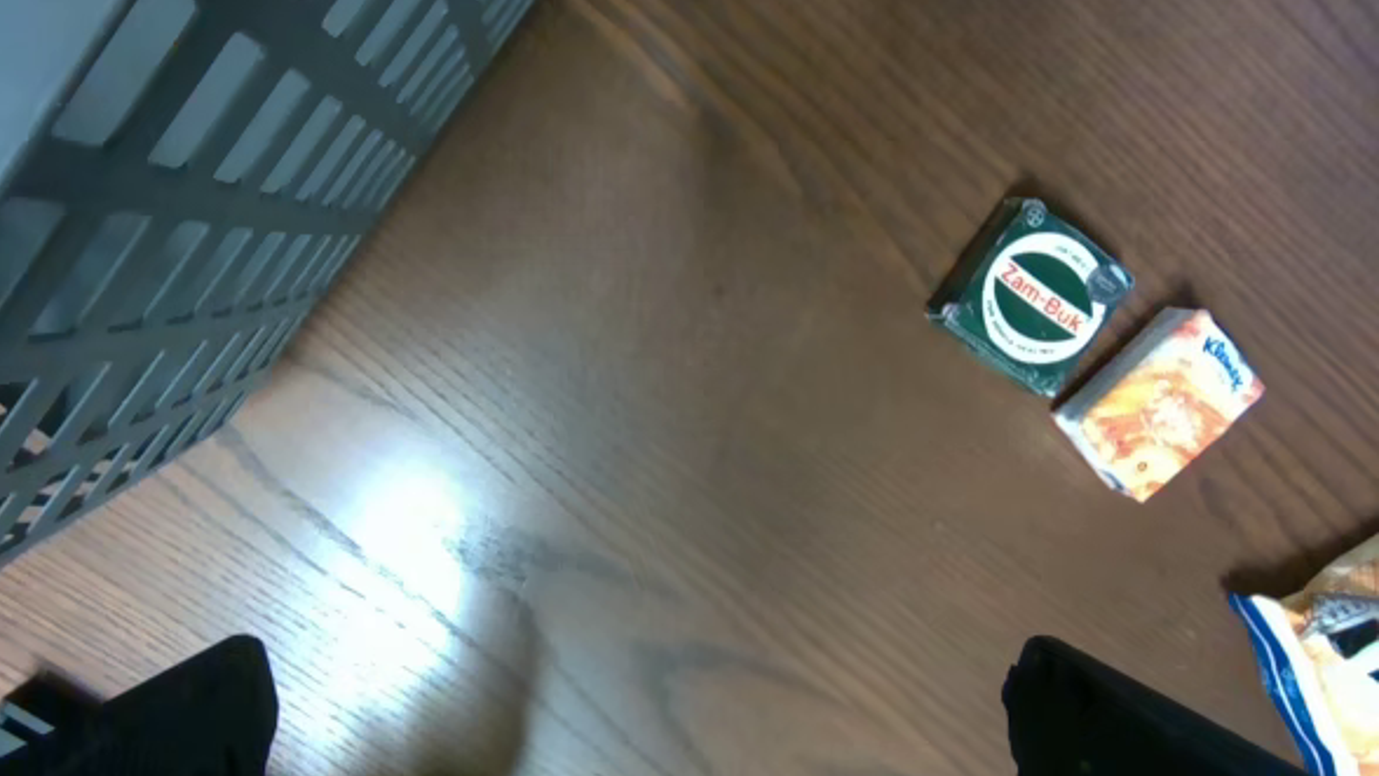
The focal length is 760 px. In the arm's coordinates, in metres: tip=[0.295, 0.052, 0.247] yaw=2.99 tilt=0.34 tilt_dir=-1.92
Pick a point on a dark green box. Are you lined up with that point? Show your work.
Dark green box: at (1033, 291)
Where the gripper would land: (594, 419)
Gap right in the image ≈ 0.189 m
Gap up in the image ≈ 0.059 m
Image right, in the arm's axes = (cos(yaw), sin(yaw)) = (cos(2.99), sin(2.99)) = (-0.989, 0.151)
Image up, in the arm's axes = (-sin(yaw), cos(yaw)) = (-0.151, -0.989)
Move = gap right · image right + gap up · image up = 0.189 · (-0.989, 0.151) + 0.059 · (-0.151, -0.989) = (-0.196, -0.030) m
New position = tip + move = (0.295, 0.052) + (-0.196, -0.030) = (0.099, 0.022) m
Distance to move = √((-0.196)² + (-0.030)²) = 0.198 m
Lined up (within 0.02 m)? 0.198 ≥ 0.02, so no
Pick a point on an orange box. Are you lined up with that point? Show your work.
Orange box: at (1152, 411)
Where the gripper would land: (594, 419)
Gap right in the image ≈ 0.245 m
Gap up in the image ≈ 0.008 m
Image right, in the arm's axes = (cos(yaw), sin(yaw)) = (cos(2.99), sin(2.99)) = (-0.989, 0.151)
Image up, in the arm's axes = (-sin(yaw), cos(yaw)) = (-0.151, -0.989)
Move = gap right · image right + gap up · image up = 0.245 · (-0.989, 0.151) + 0.008 · (-0.151, -0.989) = (-0.244, 0.029) m
New position = tip + move = (0.295, 0.052) + (-0.244, 0.029) = (0.051, 0.081) m
Distance to move = √((-0.244)² + 0.029²) = 0.246 m
Lined up (within 0.02 m)? 0.246 ≥ 0.02, so no
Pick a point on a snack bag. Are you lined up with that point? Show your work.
Snack bag: at (1314, 631)
Where the gripper would land: (594, 419)
Gap right in the image ≈ 0.340 m
Gap up in the image ≈ -0.098 m
Image right, in the arm's axes = (cos(yaw), sin(yaw)) = (cos(2.99), sin(2.99)) = (-0.989, 0.151)
Image up, in the arm's axes = (-sin(yaw), cos(yaw)) = (-0.151, -0.989)
Move = gap right · image right + gap up · image up = 0.340 · (-0.989, 0.151) + (-0.098) · (-0.151, -0.989) = (-0.321, 0.148) m
New position = tip + move = (0.295, 0.052) + (-0.321, 0.148) = (-0.026, 0.200) m
Distance to move = √((-0.321)² + 0.148²) = 0.353 m
Lined up (within 0.02 m)? 0.353 ≥ 0.02, so no
